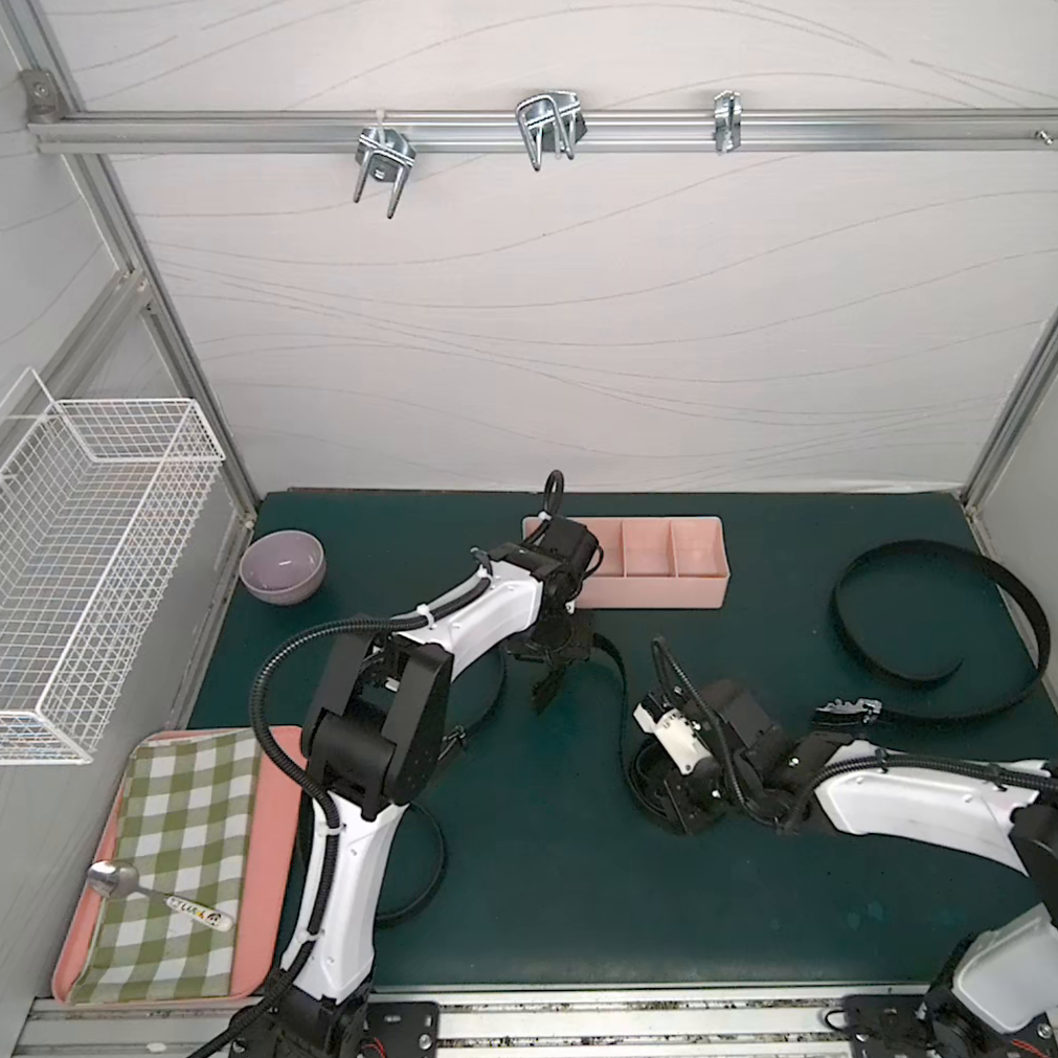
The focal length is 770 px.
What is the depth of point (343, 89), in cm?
81.1
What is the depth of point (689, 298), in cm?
100.7
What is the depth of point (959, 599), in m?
1.115
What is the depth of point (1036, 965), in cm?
55.1
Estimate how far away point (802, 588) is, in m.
1.147
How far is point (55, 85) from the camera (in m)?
0.776
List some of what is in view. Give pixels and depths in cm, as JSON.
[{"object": "green checked cloth", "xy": [186, 812], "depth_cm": 89.5}, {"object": "metal spoon", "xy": [106, 878], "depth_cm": 82.8}, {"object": "black belt right side", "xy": [856, 711], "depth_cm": 95.6}, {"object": "purple bowl", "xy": [283, 565], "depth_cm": 110.2}, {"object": "horizontal aluminium rail", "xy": [49, 130], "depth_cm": 78.2}, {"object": "white wire basket", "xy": [13, 620], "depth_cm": 69.4}]
